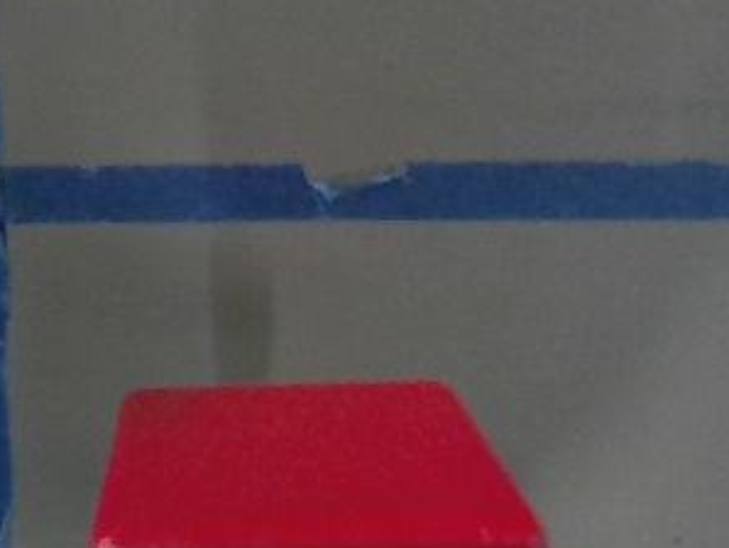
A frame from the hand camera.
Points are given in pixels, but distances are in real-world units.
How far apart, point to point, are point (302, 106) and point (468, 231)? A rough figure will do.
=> Approximately 3 centimeters.
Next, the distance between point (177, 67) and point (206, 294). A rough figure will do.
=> Approximately 4 centimeters.
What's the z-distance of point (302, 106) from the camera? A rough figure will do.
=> Approximately 17 centimeters.
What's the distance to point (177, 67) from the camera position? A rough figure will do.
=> Approximately 17 centimeters.
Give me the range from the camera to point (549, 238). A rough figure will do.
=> Approximately 18 centimeters.
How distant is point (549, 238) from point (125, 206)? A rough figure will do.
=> Approximately 7 centimeters.
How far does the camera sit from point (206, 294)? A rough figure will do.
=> Approximately 18 centimeters.
